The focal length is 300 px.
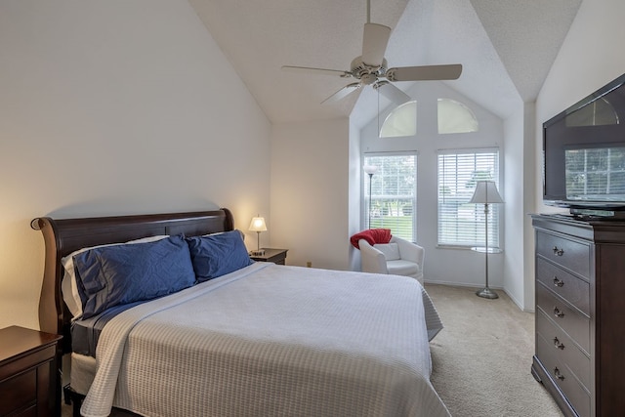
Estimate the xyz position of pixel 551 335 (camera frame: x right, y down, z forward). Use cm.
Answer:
(166, 88, 212)

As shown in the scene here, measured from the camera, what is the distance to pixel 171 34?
113 inches

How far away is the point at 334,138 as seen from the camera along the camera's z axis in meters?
4.41

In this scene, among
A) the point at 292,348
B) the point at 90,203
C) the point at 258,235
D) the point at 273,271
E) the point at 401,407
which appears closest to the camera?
the point at 401,407

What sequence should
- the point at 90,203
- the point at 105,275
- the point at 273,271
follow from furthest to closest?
1. the point at 273,271
2. the point at 90,203
3. the point at 105,275

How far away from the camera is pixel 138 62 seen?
253 centimetres

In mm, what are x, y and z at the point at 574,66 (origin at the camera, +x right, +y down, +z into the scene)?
(2284, -1233, 2650)

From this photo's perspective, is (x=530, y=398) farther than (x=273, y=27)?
No

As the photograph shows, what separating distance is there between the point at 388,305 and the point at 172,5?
325cm

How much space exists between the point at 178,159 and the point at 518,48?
350 centimetres

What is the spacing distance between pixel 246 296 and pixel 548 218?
6.96ft

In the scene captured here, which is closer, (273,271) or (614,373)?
(614,373)

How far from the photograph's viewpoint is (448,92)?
15.8 ft

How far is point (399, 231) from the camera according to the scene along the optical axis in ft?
16.8

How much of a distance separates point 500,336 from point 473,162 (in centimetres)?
268

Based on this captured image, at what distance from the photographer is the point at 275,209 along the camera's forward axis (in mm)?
4672

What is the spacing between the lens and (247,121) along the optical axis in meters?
4.07

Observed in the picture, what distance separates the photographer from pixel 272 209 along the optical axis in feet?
15.4

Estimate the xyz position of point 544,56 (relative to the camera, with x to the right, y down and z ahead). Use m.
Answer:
(2.30, -1.51, 3.02)

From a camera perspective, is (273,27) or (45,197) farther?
(273,27)

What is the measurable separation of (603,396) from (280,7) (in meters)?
3.71

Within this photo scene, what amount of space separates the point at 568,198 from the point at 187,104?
3.33 metres

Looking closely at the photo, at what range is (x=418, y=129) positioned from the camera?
16.2ft
